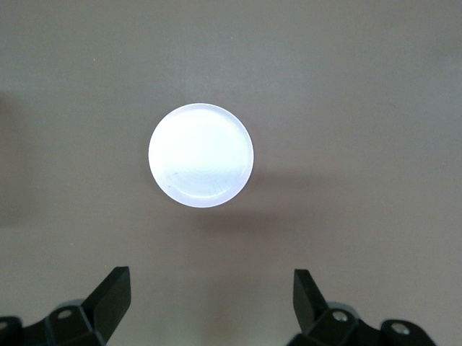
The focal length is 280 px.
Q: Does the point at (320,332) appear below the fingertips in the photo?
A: Yes.
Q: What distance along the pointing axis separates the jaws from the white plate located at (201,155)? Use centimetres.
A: 35.1 cm.
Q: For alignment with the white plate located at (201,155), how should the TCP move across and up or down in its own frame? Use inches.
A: Left: 1.7 in, up: 2.1 in.
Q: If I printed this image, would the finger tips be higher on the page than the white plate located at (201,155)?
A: No.
